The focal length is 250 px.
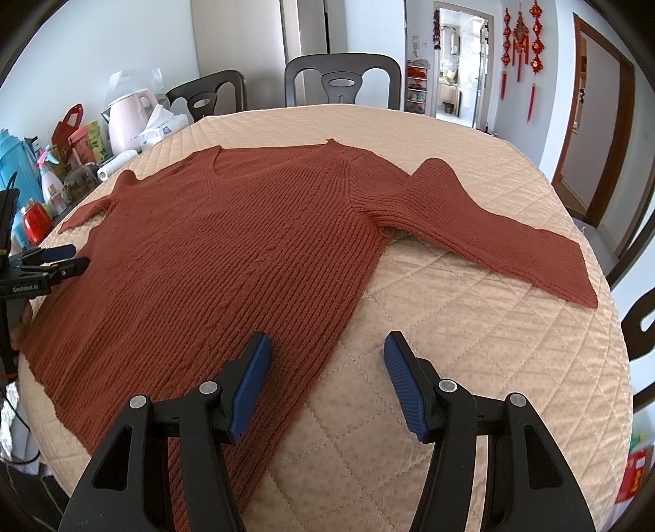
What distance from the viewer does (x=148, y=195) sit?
0.271m

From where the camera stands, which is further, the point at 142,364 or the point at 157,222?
the point at 157,222

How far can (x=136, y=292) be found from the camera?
15.1 centimetres

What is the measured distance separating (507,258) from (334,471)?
0.181 meters

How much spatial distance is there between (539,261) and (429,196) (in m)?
0.110

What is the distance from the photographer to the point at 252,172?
0.280 m

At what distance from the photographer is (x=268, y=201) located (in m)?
0.222

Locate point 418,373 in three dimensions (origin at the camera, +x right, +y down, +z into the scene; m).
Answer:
(0.034, 0.037, 0.084)

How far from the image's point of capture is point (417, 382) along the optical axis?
0.260 feet

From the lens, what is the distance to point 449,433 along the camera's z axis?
0.054 meters

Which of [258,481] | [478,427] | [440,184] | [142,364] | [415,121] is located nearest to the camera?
[478,427]

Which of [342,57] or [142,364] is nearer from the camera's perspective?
[142,364]

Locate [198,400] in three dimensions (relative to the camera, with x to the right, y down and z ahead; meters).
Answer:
(-0.042, 0.041, 0.068)

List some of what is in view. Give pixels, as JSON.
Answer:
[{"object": "open doorway", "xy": [594, 135]}]

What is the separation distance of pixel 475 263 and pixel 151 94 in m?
0.999

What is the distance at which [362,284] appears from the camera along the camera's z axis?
152mm

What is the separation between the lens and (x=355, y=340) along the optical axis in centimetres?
13.2

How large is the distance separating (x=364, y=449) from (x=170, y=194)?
0.326 m
